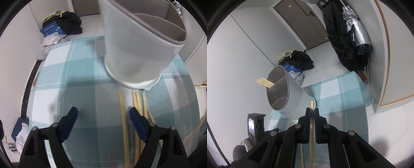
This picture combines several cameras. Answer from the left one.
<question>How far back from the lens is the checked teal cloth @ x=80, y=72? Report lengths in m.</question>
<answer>Roughly 0.153 m from the viewpoint.</answer>
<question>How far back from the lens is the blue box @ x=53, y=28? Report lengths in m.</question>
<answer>Roughly 0.674 m from the viewpoint.</answer>
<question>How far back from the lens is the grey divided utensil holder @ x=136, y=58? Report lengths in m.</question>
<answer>Roughly 0.072 m from the viewpoint.</answer>
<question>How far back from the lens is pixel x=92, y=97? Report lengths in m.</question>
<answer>Roughly 0.131 m from the viewpoint.</answer>
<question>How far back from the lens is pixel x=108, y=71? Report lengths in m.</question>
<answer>Roughly 0.139 m from the viewpoint.</answer>
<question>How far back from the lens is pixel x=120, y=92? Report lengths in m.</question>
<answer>Roughly 0.132 m from the viewpoint.</answer>
